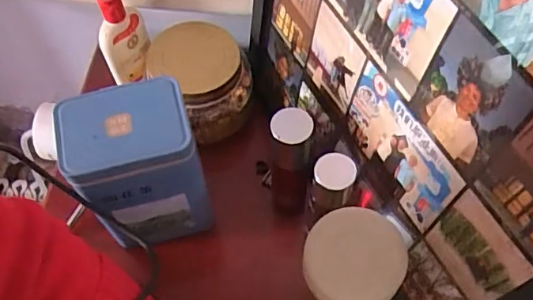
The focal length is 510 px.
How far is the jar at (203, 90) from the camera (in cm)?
54.9
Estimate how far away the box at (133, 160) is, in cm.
46.3
